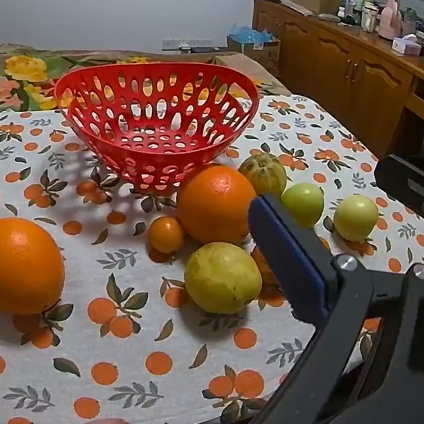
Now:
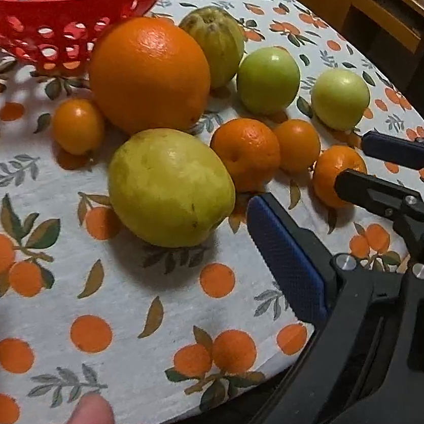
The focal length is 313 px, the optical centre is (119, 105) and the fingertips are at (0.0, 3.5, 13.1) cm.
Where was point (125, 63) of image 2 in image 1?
[202, 199]
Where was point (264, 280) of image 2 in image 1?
[276, 342]
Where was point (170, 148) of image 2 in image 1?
[225, 255]
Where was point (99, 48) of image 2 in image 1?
[186, 187]
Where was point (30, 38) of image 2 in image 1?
[133, 167]
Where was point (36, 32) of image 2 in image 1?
[140, 166]
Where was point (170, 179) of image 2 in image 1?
[224, 272]
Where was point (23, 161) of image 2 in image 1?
[125, 253]
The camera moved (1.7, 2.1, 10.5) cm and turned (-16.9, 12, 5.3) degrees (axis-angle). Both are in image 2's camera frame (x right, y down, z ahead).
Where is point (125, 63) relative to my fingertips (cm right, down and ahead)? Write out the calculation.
Same point in image 1: (202, 199)
Lens distortion: too large to triangulate
Depth by eye ≈ 17.3 cm
Right of the camera = (x - centre x) × depth / focal length = (125 - 119) × 17.3 / 313 = 0.3 cm
Down from the camera = (y - centre y) × depth / focal length = (63 - 105) × 17.3 / 313 = -2.3 cm
Offset = (right, down, depth) - fingertips = (0.3, -2.3, 17.3) - (0.0, 3.5, 13.1) = (0.3, -5.8, 4.2) cm
Between the fingers? no
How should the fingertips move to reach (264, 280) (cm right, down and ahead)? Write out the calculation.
Same point in image 1: (276, 342)
Lens distortion: too large to triangulate
Depth by eye ≈ 14.3 cm
Right of the camera ≈ 8.2 cm
Down from the camera ≈ 9.9 cm
Offset = (right, down, depth) - fingertips = (8.2, 9.9, 14.3) - (0.0, 3.5, 13.1) = (8.2, 6.4, 1.2) cm
Between the fingers? no
